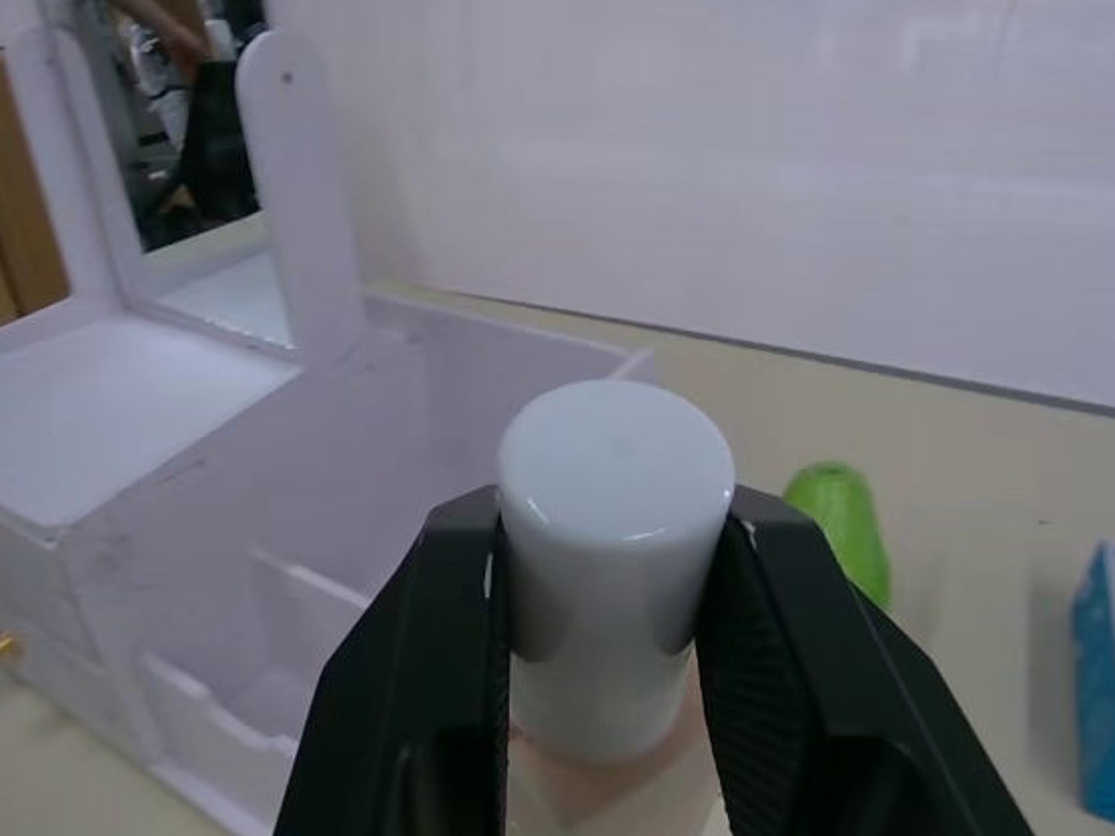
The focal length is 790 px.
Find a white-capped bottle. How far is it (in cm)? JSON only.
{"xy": [610, 558], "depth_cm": 7.6}
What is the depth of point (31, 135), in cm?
35.1
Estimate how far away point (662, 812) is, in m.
0.109
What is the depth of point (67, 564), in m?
0.248
